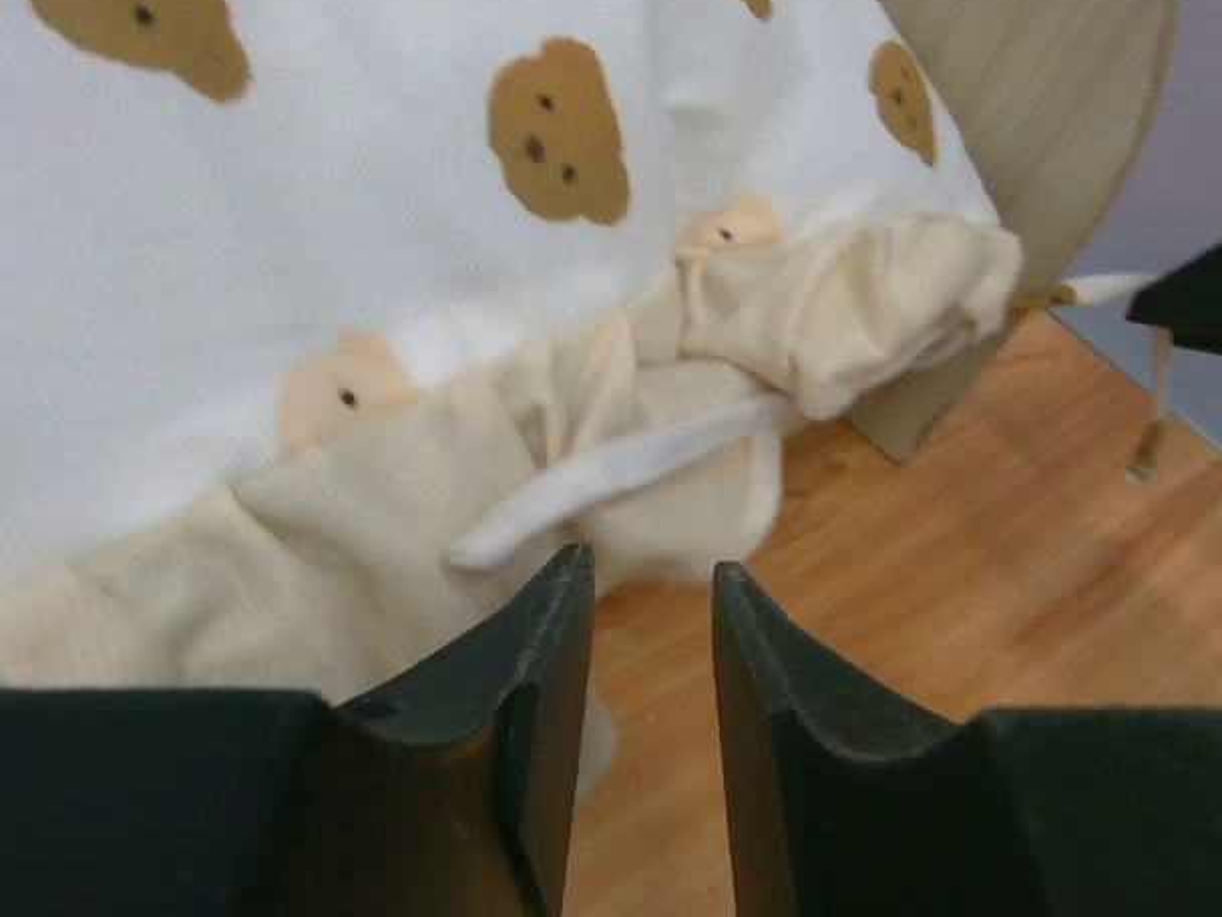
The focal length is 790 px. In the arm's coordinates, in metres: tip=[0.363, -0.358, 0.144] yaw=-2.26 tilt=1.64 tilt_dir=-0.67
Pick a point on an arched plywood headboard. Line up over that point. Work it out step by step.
Arched plywood headboard: pixel (1048, 75)
Where the gripper would land: (542, 815)
Offset right in the image ≈ 0.123 m
Offset up in the image ≈ 0.204 m
Image right, in the arm's axes = (cos(yaw), sin(yaw)) = (cos(-2.26), sin(-2.26)) = (-0.636, -0.772)
Image up, in the arm's axes = (-sin(yaw), cos(yaw)) = (0.772, -0.636)
Move = offset right × image right + offset up × image up = 0.123 × (-0.636, -0.772) + 0.204 × (0.772, -0.636) = (0.079, -0.225) m
New position = tip + move = (0.363, -0.358) + (0.079, -0.225) = (0.442, -0.583) m
Length of the move = √(0.079² + (-0.225)²) = 0.238 m
Lined up before the move (within 0.02 m)? 0.238 ≥ 0.02, so no
